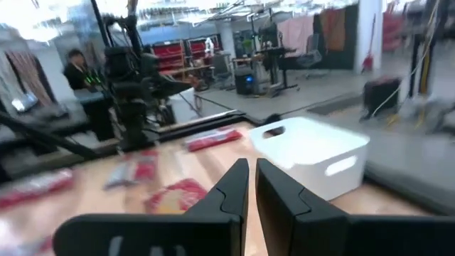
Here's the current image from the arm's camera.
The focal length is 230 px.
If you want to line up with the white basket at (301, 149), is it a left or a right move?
right
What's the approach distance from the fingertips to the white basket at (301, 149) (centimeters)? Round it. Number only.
38
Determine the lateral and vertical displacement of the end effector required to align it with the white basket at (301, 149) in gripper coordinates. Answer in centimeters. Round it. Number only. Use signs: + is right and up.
15, -17
